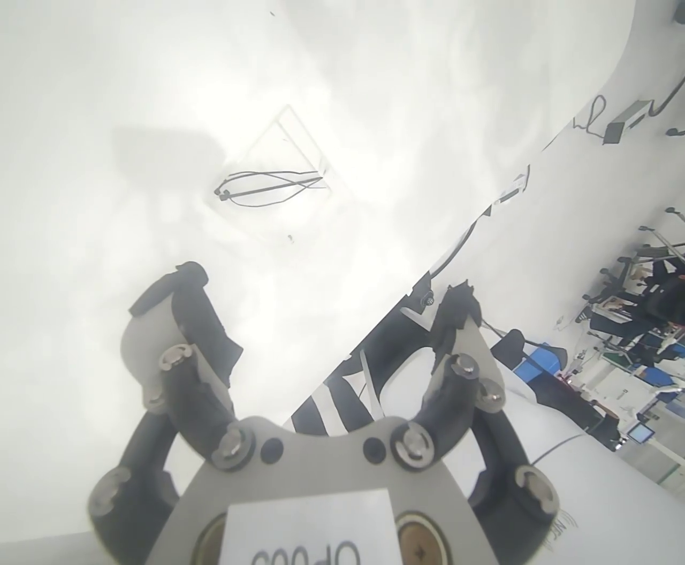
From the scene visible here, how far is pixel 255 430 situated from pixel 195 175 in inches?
8.11

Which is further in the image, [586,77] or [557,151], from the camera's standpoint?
[557,151]

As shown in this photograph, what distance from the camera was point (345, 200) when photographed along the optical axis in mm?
263

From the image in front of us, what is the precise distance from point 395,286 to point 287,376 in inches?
8.21

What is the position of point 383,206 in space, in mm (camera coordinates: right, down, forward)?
(66, -89, 288)

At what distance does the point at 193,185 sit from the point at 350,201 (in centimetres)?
15.3

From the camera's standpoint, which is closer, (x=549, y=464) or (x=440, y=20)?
(x=440, y=20)

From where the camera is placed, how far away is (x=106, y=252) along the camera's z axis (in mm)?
196

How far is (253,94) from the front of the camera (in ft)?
0.62

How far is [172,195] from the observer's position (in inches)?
7.77

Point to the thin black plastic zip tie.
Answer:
(267, 189)

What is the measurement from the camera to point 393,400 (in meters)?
0.40

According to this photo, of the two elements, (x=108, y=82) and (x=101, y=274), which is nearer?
(x=108, y=82)

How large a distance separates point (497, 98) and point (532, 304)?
2.69 m

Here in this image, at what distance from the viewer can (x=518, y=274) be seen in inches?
75.59

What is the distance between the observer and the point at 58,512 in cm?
28.1

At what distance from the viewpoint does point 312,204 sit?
24.9cm

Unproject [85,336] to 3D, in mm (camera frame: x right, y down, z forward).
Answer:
(-220, 50, 215)
